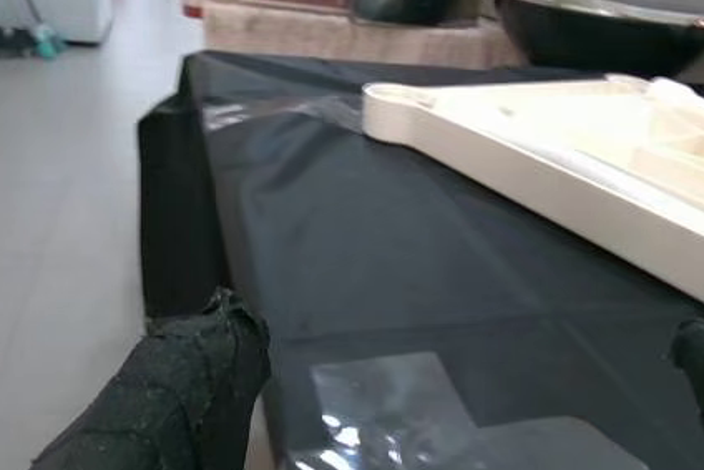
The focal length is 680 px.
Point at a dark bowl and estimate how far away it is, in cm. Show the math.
Location: (548, 24)
Opposite edges: (501, 20), (695, 57)
Apparent size = sqrt((695 - 501)**2 + (57 - 20)**2) = 197 px
Real size ~ 27.1 cm
Distance from the camera = focal length * real size / apparent size = 680 * 27.1 / 197 = 93.5 cm
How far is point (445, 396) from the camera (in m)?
0.27
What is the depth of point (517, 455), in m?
0.24
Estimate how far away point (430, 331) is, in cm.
30.5
